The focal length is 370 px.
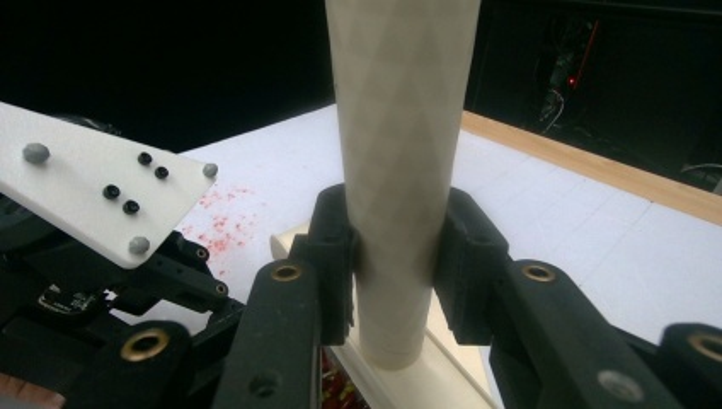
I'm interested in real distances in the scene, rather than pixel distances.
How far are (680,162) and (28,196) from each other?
74.49 inches

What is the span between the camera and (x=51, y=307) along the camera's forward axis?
131 millimetres

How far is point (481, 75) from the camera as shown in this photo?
1355mm

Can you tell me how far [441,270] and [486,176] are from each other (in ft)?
1.039

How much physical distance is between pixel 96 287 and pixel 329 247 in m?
0.106

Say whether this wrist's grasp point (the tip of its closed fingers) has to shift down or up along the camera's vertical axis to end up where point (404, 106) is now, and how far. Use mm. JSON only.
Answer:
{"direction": "up", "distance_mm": 23}

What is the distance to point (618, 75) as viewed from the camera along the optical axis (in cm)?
157.4

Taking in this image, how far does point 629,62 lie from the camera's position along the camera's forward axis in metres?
1.520

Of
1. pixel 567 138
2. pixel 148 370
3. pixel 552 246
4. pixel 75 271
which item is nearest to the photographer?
pixel 148 370

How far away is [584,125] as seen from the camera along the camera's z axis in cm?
179.5

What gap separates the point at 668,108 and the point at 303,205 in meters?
1.687

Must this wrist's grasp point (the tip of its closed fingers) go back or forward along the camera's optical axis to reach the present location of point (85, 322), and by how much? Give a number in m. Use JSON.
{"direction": "forward", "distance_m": 0.027}

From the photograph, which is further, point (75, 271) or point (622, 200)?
point (622, 200)

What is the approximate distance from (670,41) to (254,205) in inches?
67.77

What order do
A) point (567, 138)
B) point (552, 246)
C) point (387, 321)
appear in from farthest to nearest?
point (567, 138)
point (552, 246)
point (387, 321)

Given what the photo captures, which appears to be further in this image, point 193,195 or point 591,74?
point 591,74

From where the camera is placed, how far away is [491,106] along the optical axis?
4.770 feet

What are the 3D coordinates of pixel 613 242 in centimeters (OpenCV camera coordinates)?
(20.4, 3.1, 29.6)

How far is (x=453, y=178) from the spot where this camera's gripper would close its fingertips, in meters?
0.284

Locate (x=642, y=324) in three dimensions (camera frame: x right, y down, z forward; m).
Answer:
(0.180, 0.077, 0.234)

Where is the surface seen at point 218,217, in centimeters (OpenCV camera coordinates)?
(-12.7, 1.2, 33.1)

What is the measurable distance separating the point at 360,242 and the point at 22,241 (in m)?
0.106

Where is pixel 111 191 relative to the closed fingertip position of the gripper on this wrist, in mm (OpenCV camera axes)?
(-86, -10, 1)

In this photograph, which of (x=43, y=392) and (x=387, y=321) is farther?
(x=43, y=392)

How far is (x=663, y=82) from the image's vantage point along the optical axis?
141.7cm

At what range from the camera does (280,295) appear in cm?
6.5

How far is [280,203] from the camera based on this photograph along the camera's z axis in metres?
0.347
